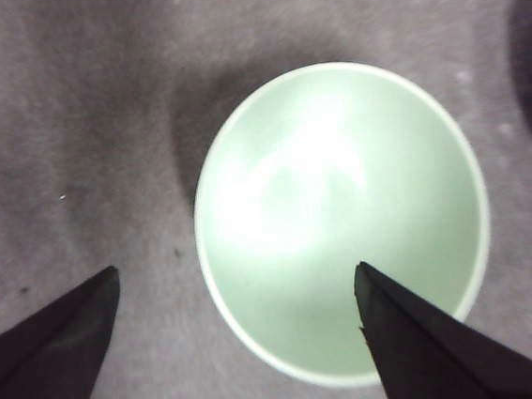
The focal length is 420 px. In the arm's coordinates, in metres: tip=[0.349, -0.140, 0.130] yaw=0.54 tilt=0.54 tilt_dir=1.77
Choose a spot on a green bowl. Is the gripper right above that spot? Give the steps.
Green bowl: at (339, 168)
Going straight down, the gripper lands at: (216, 264)
Gap right in the image ≈ 0.075 m
Gap up in the image ≈ 0.048 m
Image right, in the arm's axes = (cos(yaw), sin(yaw)) = (cos(0.54), sin(0.54)) = (0.858, 0.514)
Image up, in the arm's axes = (-sin(yaw), cos(yaw)) = (-0.514, 0.858)
Move = gap right * image right + gap up * image up = 0.075 * (0.858, 0.514) + 0.048 * (-0.514, 0.858) = (0.040, 0.080) m
Goal = tip + move = (0.349, -0.140) + (0.040, 0.080) = (0.389, -0.060) m
Length of the move = sqrt(0.040^2 + 0.080^2) = 0.089 m
Lined up (within 0.02 m)? 0.089 >= 0.02, so no
